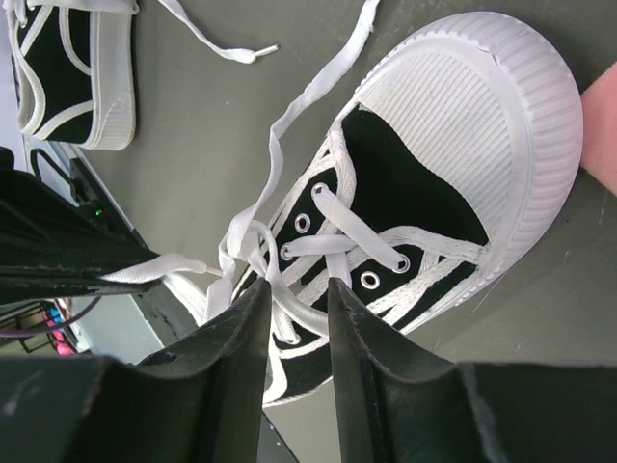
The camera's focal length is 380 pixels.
> can u tell if the shoe at (440, 174) is left or right of gripper
Right.
> Along the approach direction, how far must the gripper still advance to reach the shoe at (440, 174) in inches?
I'd say 1.0 inches.
